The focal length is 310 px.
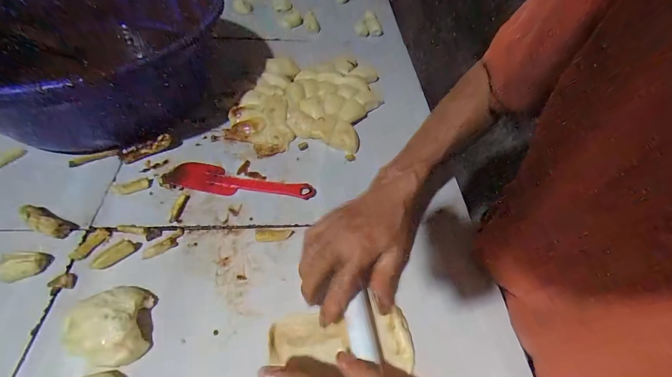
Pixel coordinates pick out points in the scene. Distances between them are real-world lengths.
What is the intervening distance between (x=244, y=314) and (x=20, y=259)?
0.843ft

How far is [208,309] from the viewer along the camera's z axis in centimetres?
33.6

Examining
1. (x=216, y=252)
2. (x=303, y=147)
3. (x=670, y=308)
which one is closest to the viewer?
(x=670, y=308)

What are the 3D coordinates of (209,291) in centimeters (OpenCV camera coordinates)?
(-14.3, 11.6, 34.9)

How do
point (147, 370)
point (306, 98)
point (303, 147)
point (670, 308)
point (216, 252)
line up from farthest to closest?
point (306, 98), point (303, 147), point (216, 252), point (147, 370), point (670, 308)

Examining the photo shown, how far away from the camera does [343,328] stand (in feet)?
1.066

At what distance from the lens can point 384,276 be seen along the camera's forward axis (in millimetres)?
314

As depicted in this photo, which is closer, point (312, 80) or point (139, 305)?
point (139, 305)

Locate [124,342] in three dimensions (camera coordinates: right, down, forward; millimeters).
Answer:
(-201, 147, 294)

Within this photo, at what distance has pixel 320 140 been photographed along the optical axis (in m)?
0.494

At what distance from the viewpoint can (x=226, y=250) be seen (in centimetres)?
38.0

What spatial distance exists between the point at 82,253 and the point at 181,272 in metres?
0.125

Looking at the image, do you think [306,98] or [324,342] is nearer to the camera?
[324,342]

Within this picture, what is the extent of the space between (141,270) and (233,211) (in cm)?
12.3

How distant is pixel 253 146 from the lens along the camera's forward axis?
48.9 cm

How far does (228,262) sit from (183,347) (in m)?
0.097

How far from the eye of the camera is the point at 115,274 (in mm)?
350

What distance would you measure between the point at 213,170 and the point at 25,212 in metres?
0.222

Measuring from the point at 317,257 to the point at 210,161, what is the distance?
0.252 meters

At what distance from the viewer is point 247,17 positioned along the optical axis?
746 mm

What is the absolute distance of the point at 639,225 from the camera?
0.678 feet

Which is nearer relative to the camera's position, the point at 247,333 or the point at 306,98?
the point at 247,333

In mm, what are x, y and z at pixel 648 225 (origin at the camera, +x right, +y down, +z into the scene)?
(205, 24, 202)
